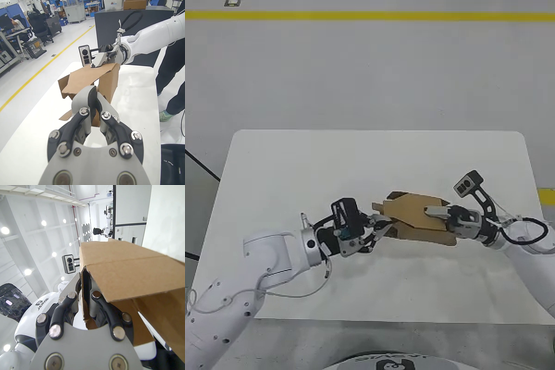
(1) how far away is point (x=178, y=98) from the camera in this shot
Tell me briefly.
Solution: Somewhere near 71 cm.
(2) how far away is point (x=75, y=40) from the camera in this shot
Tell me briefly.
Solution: Somewhere near 297 cm.
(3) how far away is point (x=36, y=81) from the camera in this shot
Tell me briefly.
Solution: Somewhere near 174 cm.
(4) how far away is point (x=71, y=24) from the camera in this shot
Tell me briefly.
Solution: Somewhere near 486 cm.
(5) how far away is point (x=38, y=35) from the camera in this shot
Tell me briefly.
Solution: Somewhere near 297 cm.
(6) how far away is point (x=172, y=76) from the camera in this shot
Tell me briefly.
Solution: Somewhere near 78 cm.
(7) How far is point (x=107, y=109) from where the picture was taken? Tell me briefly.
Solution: 10 cm from the camera.
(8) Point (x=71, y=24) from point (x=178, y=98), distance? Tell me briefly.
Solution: Somewhere around 618 cm.
